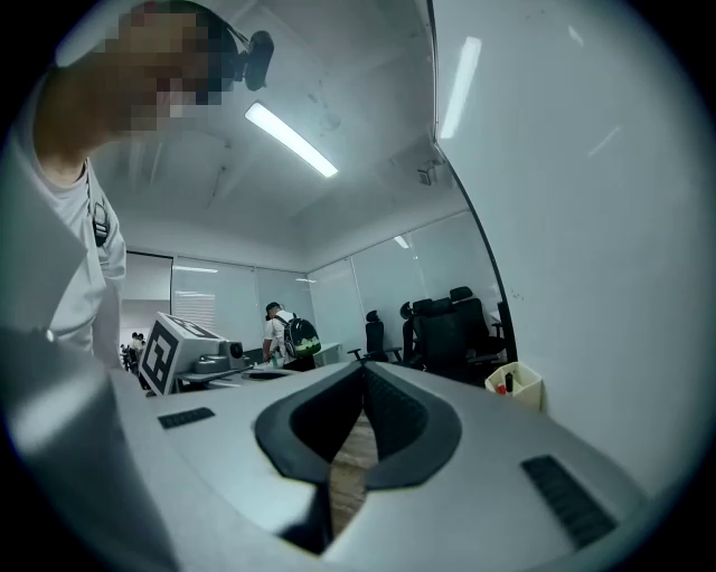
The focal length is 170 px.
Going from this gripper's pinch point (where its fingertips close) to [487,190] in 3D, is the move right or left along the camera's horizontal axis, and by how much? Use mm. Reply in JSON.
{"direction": "right", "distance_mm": 293}

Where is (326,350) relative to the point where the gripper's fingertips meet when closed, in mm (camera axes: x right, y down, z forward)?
(-590, 1059, 2598)

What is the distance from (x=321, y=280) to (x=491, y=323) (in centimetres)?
297.3

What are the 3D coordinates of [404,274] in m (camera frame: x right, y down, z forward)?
(0.671, -0.158, 2.602)

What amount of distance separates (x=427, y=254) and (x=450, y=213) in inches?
28.44

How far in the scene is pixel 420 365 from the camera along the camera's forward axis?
1.657 metres

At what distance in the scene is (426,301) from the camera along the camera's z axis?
92.36 inches

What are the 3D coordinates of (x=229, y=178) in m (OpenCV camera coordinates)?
(-1.980, -1.600, 1.909)

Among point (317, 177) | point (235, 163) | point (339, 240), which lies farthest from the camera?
point (339, 240)

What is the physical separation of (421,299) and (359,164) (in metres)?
2.405

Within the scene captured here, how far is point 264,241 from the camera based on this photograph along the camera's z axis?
9.180 feet

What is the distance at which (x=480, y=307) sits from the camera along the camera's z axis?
6.516 ft

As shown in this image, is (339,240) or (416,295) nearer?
(416,295)

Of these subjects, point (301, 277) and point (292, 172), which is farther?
point (301, 277)

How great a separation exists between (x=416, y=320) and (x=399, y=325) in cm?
70.2

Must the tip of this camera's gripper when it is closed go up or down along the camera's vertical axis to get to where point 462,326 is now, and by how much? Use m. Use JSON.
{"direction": "down", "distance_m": 0.383}

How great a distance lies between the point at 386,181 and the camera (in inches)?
106.92

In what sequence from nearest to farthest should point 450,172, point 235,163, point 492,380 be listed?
point 492,380 < point 235,163 < point 450,172

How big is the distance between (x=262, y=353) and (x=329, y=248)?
2.195m

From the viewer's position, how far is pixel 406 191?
2.591 metres

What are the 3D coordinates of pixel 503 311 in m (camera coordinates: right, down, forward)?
(0.386, 0.073, 0.377)

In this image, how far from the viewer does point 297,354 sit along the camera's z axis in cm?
157.2

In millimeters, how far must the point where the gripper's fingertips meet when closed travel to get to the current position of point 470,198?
518

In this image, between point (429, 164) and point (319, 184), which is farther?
point (319, 184)

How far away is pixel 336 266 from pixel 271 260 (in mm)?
1203

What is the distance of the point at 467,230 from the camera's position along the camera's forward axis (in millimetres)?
2200

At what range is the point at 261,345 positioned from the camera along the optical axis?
231.4 centimetres
